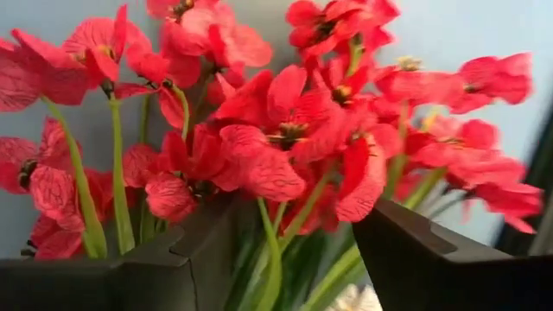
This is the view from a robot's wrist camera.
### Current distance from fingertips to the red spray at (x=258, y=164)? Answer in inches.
The straight-line distance between the gripper tips and the red spray at (x=258, y=164) is 1.7 inches.

